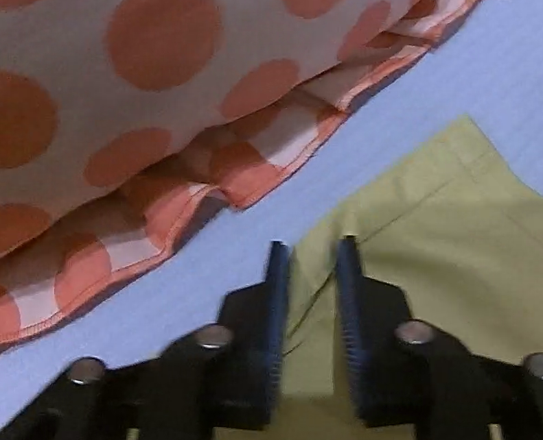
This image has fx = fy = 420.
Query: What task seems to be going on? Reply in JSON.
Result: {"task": "gripping or handling a piece of fabric"}
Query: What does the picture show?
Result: A black two-fingered gripper is at an olive green cloth on a light blue surface, with an orange polka-dot fabric at the upper left.
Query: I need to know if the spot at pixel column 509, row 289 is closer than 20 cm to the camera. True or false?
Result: True
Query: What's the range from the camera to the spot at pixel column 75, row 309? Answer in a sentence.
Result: It's about 10.5 cm away.
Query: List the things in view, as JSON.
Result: ["black gripper fingers", "olive green fabric", "white fabric with orange polka dots", "light blue surface"]
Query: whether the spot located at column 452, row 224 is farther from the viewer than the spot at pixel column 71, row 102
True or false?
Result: True
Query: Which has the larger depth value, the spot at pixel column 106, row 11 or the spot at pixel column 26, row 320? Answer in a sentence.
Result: The spot at pixel column 26, row 320, it's more distant.
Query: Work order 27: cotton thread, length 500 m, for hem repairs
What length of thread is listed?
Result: 500 m
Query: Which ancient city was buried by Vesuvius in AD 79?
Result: Pompeii
